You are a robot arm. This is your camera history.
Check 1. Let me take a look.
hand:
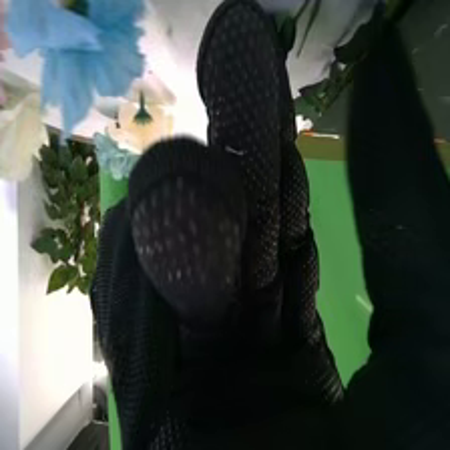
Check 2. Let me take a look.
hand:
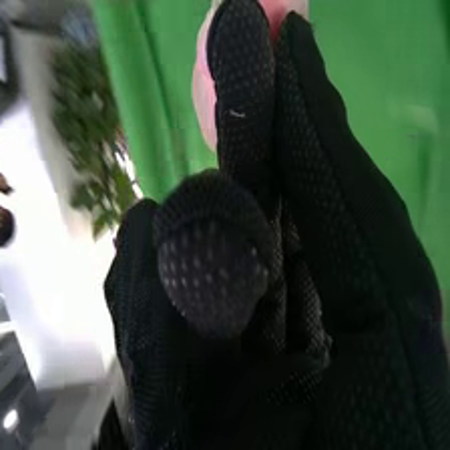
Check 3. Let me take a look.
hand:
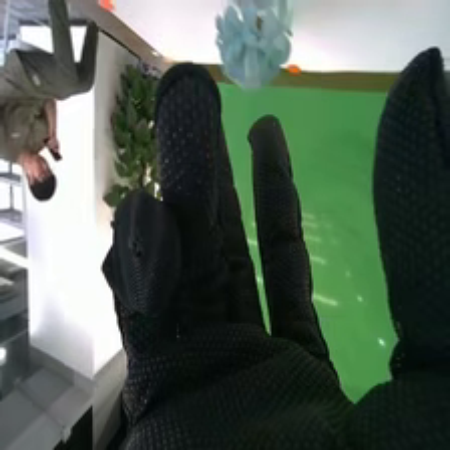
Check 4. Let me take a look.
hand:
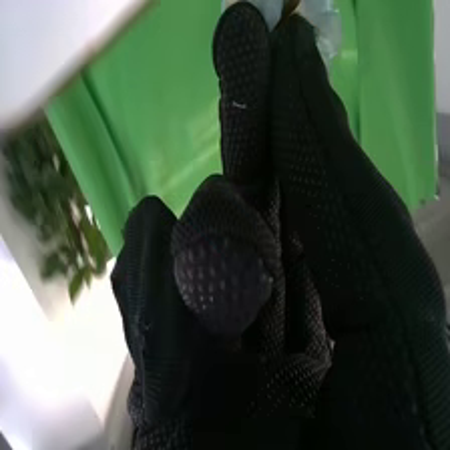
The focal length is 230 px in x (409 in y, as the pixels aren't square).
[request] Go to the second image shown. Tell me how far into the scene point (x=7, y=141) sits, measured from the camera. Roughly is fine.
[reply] About 8 feet.
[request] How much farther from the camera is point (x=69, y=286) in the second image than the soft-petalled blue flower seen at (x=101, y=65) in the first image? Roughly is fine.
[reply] 8 feet.
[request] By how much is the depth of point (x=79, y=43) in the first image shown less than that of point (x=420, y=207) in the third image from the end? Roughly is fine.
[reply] 4 feet.
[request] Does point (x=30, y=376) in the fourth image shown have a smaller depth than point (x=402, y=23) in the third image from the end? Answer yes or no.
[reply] No.
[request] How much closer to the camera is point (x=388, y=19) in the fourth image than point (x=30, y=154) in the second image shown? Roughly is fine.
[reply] 4 feet.
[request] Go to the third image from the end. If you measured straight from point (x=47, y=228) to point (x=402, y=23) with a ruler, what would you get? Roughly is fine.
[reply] About 10 feet.
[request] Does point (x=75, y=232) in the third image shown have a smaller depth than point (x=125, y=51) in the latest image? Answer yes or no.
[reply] No.
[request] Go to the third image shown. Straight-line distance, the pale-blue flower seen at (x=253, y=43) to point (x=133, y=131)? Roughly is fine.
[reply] About 9 feet.
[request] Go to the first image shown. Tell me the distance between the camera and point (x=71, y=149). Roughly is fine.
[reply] About 8 feet.
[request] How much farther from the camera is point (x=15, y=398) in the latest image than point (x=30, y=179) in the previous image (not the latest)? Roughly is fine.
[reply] 2 feet.
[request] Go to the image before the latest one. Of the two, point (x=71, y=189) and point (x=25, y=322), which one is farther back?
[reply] Point (x=25, y=322).
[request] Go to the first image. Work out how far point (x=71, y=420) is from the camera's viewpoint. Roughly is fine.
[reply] About 10 feet.
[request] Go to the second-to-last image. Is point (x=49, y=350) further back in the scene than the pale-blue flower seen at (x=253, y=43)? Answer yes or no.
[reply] Yes.
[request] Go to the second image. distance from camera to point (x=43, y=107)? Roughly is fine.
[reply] About 8 feet.
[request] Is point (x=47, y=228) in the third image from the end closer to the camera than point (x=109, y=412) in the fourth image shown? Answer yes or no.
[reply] Yes.
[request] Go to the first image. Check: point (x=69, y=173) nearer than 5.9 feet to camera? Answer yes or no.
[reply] No.
